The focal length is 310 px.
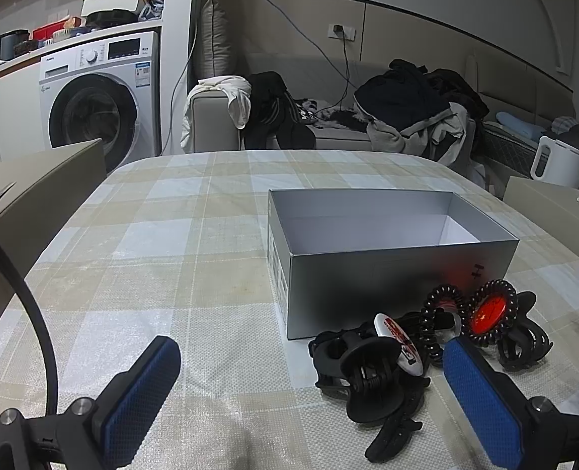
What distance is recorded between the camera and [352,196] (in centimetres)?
25.9

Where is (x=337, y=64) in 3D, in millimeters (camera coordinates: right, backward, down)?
(258, -1558, -978)

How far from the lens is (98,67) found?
997mm

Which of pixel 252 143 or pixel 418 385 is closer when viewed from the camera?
pixel 418 385

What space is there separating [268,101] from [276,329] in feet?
4.16

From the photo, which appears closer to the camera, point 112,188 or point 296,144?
point 112,188

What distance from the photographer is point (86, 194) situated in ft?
1.57

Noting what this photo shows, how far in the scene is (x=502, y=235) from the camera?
8.15 inches

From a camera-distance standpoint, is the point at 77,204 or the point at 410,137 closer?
the point at 77,204

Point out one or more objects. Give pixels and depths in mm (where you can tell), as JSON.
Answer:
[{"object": "white round badge", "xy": [407, 346]}, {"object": "table", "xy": [190, 261], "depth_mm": 262}, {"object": "open silver box", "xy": [392, 269], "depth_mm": 179}]

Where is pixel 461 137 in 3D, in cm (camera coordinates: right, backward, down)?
(80.5, -126.0, -47.8)

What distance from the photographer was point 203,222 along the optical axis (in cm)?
32.7

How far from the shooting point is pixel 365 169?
1.751 ft

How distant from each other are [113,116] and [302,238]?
1303mm

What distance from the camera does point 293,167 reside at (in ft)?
1.70

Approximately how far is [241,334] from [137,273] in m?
0.12

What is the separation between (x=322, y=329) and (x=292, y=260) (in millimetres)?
59

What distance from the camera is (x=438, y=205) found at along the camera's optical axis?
277 mm
